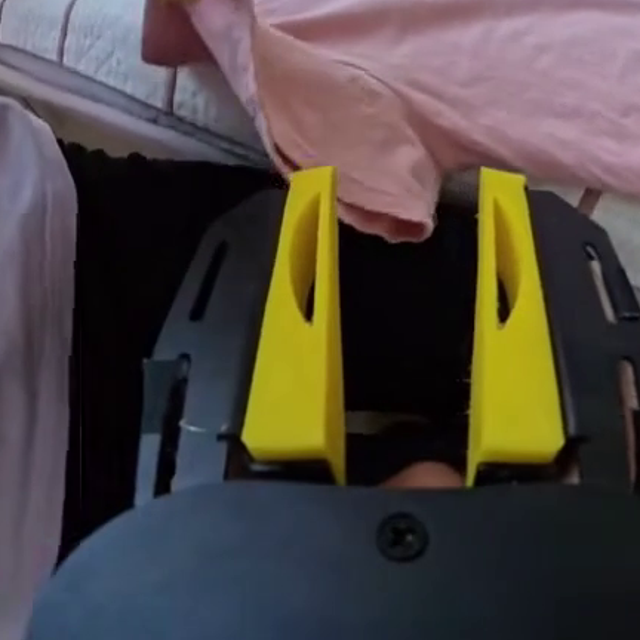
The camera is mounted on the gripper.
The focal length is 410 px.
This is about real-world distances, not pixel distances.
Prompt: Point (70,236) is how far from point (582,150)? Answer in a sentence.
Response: The direct distance between point (582,150) and point (70,236) works out to 371 millimeters.

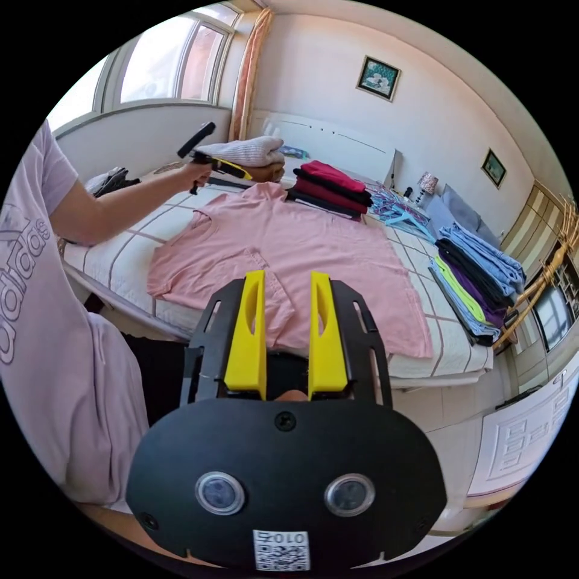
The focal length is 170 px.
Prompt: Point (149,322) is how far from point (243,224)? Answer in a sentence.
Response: The direct distance between point (243,224) and point (149,322) works out to 405 millimeters.

